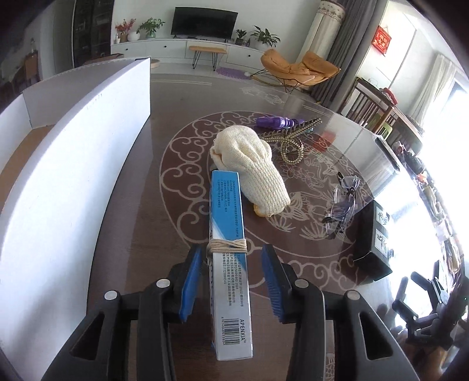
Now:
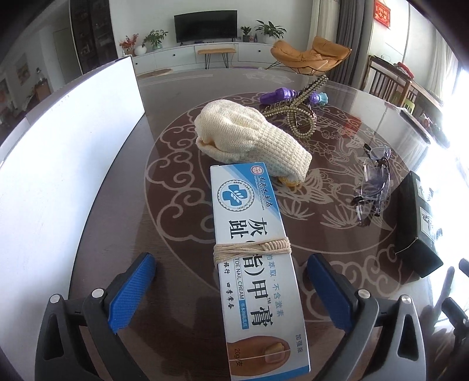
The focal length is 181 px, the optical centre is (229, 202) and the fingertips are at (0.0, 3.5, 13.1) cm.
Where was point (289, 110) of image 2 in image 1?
[284, 140]
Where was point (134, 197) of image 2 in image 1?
[149, 199]
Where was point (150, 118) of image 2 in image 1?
[155, 121]
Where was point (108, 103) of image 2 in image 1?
[127, 105]
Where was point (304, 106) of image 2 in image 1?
[297, 139]
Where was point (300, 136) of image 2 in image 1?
[288, 162]
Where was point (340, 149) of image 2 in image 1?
[317, 176]
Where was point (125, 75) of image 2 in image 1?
[144, 77]
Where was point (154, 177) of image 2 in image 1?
[169, 185]
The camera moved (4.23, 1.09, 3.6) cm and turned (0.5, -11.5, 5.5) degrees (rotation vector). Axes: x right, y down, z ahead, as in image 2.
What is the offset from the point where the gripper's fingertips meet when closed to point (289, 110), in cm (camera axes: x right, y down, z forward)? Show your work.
In image 1: (284, 140)
Lens distortion: too large to triangulate
Estimated depth ≈ 16.9 cm
Right of the camera ≈ 6.4 cm
Down from the camera ≈ -10.0 cm
Offset = (right, down, depth) - fingertips = (6.4, -10.0, 16.9) - (0.0, 3.5, 13.1) = (6.4, -13.5, 3.8) cm
Would the fingertips close on that exact spot? no
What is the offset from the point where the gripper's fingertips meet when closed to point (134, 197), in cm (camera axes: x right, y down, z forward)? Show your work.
In image 1: (149, 199)
Lens distortion: too large to triangulate
Estimated depth ≈ 14.3 cm
Right of the camera ≈ -8.4 cm
Down from the camera ≈ -0.5 cm
Offset = (right, down, depth) - fingertips = (-8.4, -0.5, 14.3) - (0.0, 3.5, 13.1) = (-8.4, -4.0, 1.2) cm
Would the fingertips close on that exact spot? no
